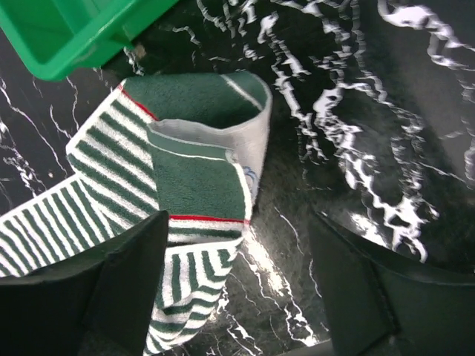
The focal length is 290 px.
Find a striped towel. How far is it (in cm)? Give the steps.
Pixel: (190, 163)
Endpoints: (68, 144), (242, 238)
Apparent size = √((242 − 68)² + (238 − 144)²) = 198 px
True size ≈ 17.3 cm
Distance = focal length × true size / apparent size = 290 × 17.3 / 198 = 25.3 cm
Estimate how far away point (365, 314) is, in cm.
8.2
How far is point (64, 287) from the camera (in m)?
0.062
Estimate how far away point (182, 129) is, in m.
0.248
